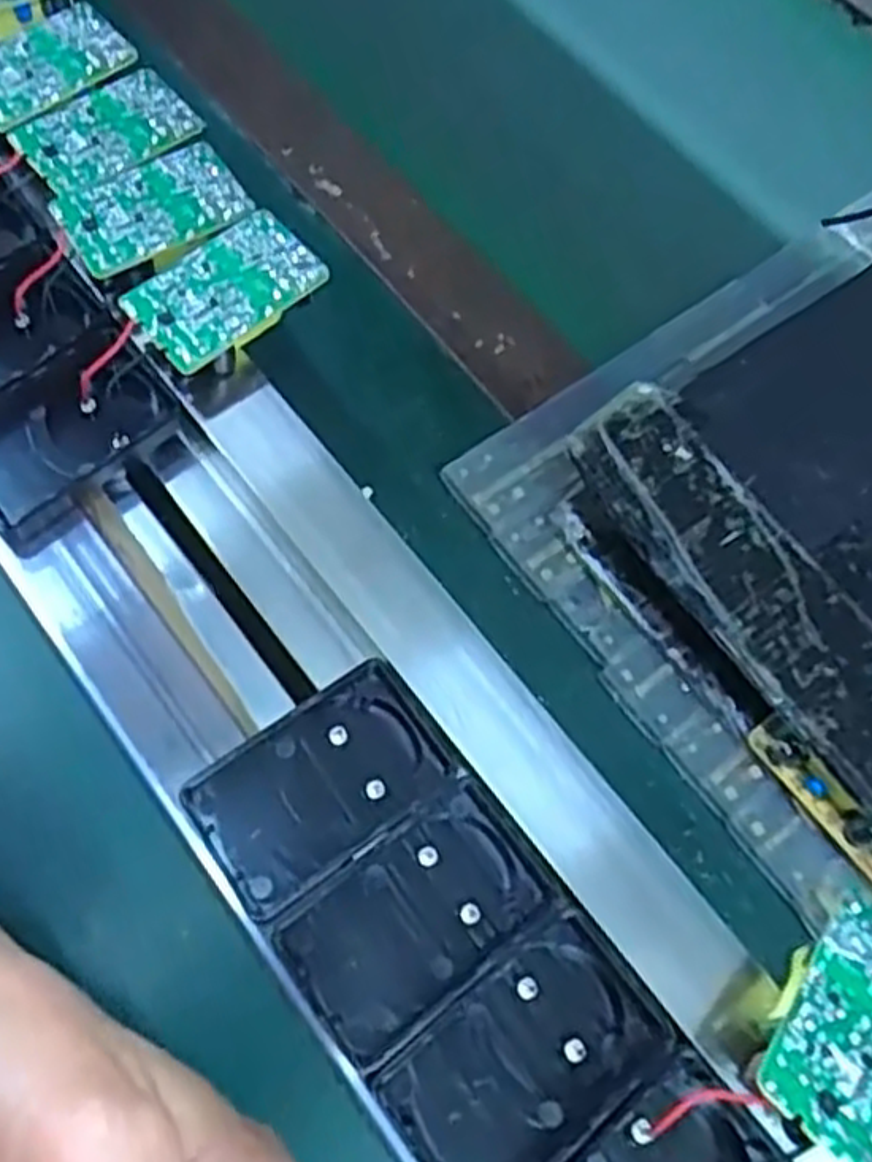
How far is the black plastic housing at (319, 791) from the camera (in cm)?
29.0
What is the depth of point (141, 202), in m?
0.347
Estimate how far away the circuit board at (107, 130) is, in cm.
36.8
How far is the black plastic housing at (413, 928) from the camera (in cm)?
27.8
